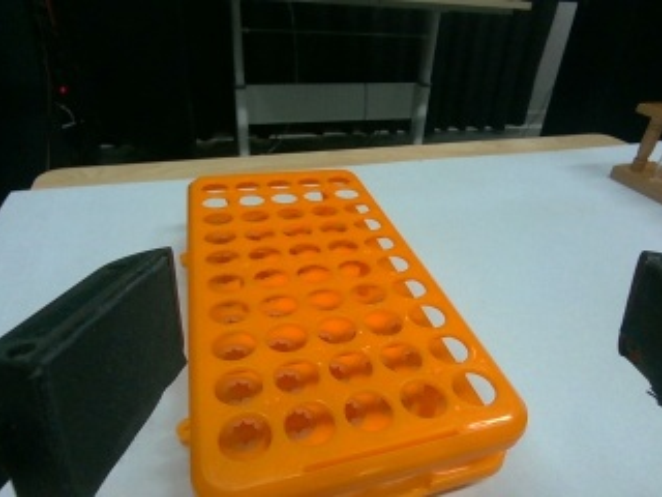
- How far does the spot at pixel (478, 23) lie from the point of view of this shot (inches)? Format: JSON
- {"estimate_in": 88.6}
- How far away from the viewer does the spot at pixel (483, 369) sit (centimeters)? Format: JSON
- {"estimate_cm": 18.7}
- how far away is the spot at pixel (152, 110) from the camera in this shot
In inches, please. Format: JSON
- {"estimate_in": 67.0}
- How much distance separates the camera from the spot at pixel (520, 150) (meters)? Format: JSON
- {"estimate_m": 0.628}
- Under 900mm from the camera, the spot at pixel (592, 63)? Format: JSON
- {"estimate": false}
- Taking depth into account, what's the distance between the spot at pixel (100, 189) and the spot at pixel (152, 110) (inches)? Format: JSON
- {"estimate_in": 56.6}
